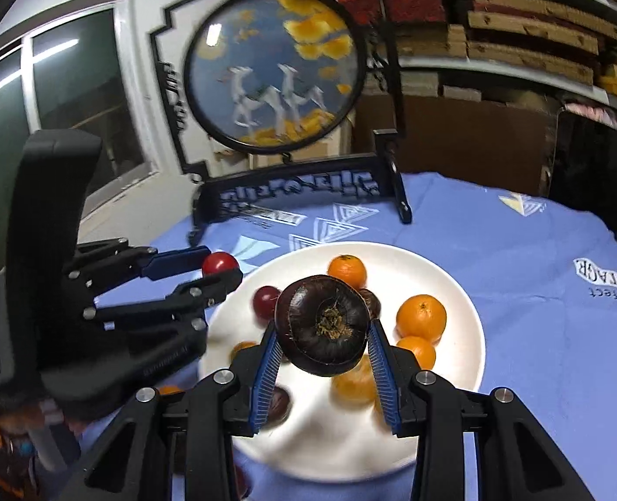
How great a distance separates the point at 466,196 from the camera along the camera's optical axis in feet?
1.434

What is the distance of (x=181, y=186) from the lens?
4.275ft

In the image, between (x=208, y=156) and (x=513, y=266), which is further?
(x=208, y=156)

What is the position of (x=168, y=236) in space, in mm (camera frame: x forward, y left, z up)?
(507, 291, 31)

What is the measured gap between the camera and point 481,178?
0.876 m

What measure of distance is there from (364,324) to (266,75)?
0.407 metres

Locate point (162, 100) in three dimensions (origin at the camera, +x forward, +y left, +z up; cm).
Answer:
(37.7, 26.6, 26.9)

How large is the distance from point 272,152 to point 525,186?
37.54 inches

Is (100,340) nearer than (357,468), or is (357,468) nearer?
(100,340)

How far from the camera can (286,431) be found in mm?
177

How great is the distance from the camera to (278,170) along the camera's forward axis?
45.0 centimetres

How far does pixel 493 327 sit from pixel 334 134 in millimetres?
1104

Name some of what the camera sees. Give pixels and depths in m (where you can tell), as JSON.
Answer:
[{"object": "dark red fruit", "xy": [265, 302], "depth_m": 0.258}, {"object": "dark brown water chestnut", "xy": [322, 326]}]

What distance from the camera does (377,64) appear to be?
0.338m

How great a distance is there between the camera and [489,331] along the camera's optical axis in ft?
0.703

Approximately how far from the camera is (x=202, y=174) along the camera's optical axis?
0.461 m

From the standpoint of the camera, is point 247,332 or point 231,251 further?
point 231,251

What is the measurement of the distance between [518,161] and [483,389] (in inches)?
38.31
